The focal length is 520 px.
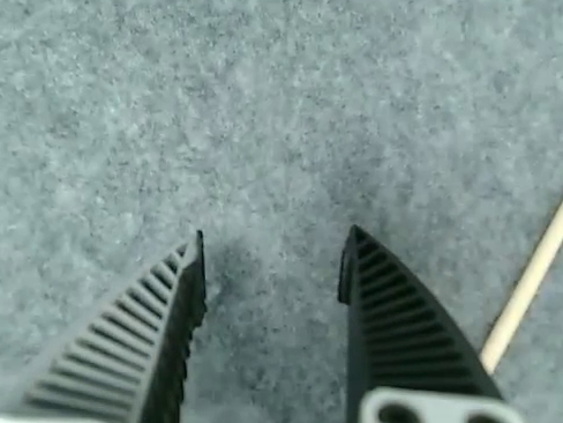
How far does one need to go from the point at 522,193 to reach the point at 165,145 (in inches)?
4.75

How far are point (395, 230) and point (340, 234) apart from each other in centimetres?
1.8

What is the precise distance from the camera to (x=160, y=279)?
0.111 m

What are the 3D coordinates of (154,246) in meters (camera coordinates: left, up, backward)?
(0.036, -0.010, -0.145)

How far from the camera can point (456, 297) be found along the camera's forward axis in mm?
173

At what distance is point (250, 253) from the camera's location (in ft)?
0.503

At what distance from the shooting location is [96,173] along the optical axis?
5.54 inches

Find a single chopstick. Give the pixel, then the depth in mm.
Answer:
(549, 245), 180 mm

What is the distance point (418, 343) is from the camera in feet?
0.312

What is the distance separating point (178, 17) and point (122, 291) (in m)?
0.085

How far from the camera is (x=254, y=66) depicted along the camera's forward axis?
15.5cm

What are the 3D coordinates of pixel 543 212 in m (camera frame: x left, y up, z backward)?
(-0.090, 0.000, -0.184)

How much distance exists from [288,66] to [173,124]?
40mm

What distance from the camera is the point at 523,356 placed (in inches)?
7.10

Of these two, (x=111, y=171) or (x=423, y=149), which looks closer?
(x=111, y=171)

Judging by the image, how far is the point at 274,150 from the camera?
0.512ft

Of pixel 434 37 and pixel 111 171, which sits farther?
pixel 434 37

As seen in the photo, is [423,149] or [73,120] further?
[423,149]
